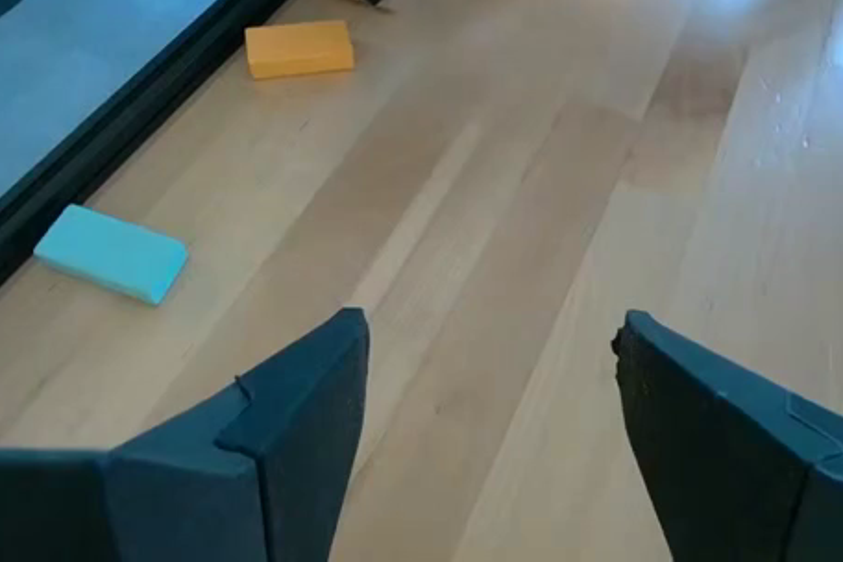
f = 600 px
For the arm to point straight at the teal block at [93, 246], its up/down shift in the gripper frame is 4.5 cm down.
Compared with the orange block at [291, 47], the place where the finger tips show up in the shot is lower.
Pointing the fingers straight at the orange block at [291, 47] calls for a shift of 9.9 cm left and 4.0 cm up.
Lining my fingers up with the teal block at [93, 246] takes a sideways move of 17.3 cm left.
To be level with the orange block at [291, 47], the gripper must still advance 27.8 cm.
